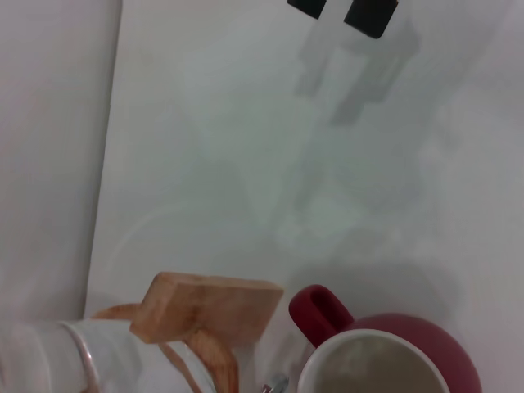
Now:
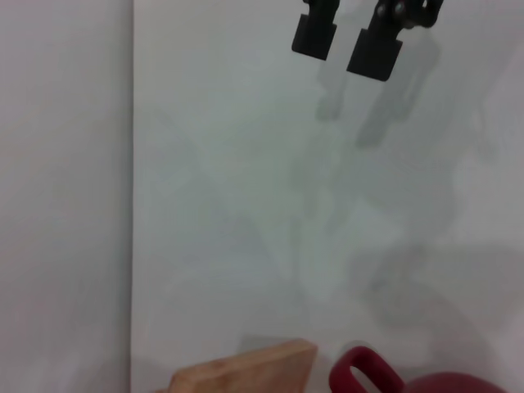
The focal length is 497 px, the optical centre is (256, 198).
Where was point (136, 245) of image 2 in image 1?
[109, 186]
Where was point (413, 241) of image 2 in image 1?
[383, 198]
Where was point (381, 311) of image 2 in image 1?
[345, 261]
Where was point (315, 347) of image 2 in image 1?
[281, 290]
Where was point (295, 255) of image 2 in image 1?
[270, 205]
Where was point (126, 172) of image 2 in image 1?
[106, 114]
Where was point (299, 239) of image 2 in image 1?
[275, 190]
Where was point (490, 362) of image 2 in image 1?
[440, 311]
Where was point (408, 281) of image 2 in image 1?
[373, 234]
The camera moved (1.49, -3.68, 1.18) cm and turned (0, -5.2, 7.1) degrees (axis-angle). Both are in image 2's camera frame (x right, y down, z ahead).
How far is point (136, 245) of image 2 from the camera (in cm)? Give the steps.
Same point in image 1: (109, 186)
Lens distortion: small
Without the rotation = (109, 186) rotated by (0, 5.2, -7.1) degrees = (156, 201)
Shift in y = 201 − 245 = -44 px
Pixels from centre = 201 − 198 = 3 px
Depth = (focal length × move down − pixels from centre × move ahead) / shift = (497 × (-3.68) − 3 × 1.18) / (-44) = (-1828.96 − 3.54) / (-44) = -1832.5 / (-44) = 41.6 cm
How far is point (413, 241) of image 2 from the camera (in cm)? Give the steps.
Same point in image 1: (383, 198)
Lens distortion: small
Without the rotation = (383, 198) rotated by (0, 5.2, -7.1) degrees = (431, 179)
Shift in y = 179 − 241 = -62 px
Pixels from centre = 179 − 198 = -19 px
Depth = (focal length × move down − pixels from centre × move ahead) / shift = (497 × (-3.68) − (-19) × 1.18) / (-62) = (-1828.96 − (-22.42)) / (-62) = -1806.54 / (-62) = 29.1 cm
